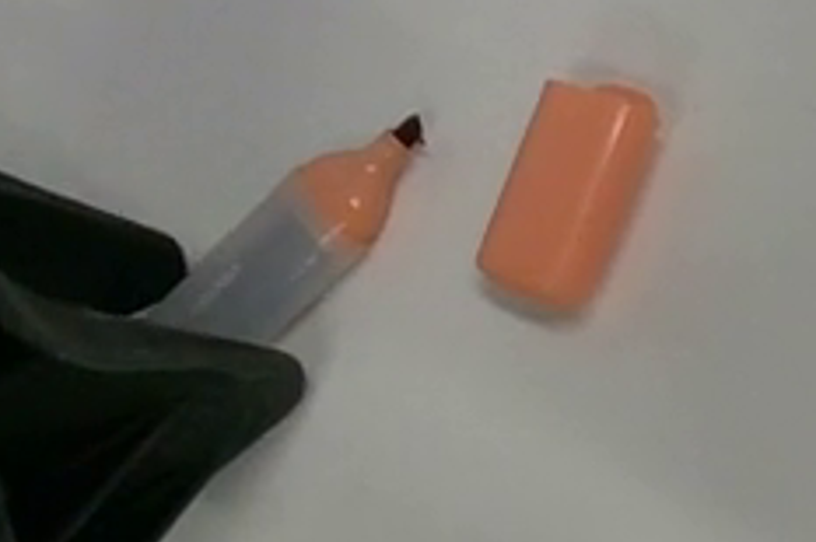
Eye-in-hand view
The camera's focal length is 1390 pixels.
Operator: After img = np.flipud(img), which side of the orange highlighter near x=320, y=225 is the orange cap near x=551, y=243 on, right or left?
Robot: right
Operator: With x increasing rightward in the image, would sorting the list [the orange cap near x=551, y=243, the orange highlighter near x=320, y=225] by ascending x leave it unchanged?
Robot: no
